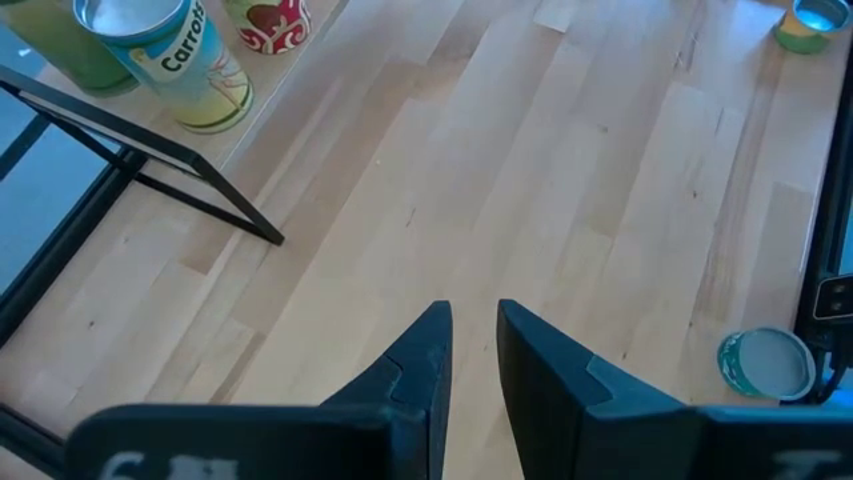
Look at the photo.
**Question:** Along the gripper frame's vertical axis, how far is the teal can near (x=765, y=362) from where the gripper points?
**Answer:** 176 millimetres down.

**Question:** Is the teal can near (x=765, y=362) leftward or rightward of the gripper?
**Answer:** Right.

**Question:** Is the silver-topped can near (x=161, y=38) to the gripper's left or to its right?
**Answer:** Left.

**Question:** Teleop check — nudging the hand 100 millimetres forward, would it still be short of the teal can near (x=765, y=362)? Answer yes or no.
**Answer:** Yes.

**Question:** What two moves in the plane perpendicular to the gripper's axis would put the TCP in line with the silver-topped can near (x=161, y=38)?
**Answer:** 173 millimetres to the left; 85 millimetres up.

